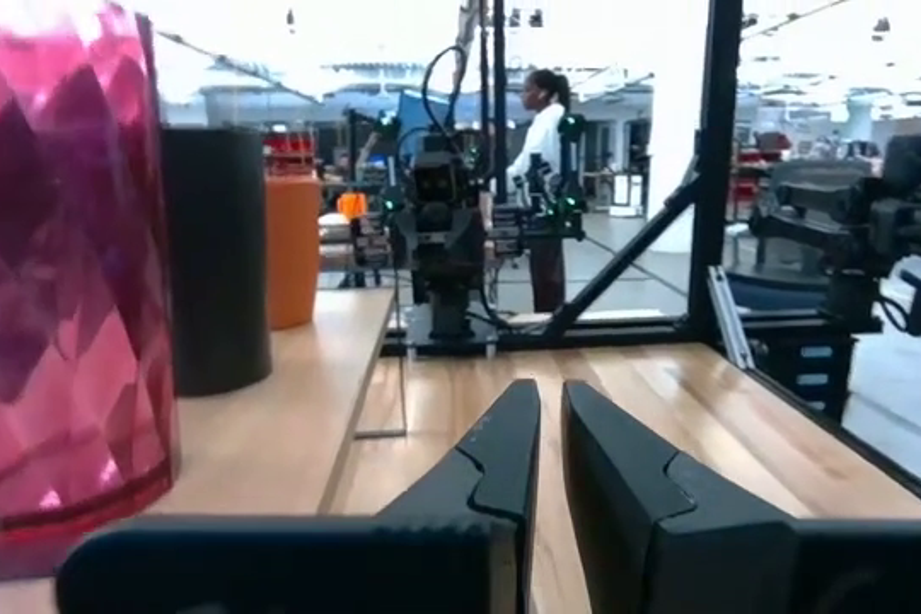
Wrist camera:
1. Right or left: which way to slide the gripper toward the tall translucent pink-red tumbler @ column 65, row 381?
left
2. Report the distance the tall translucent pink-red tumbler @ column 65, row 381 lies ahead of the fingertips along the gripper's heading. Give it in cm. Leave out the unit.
4.6
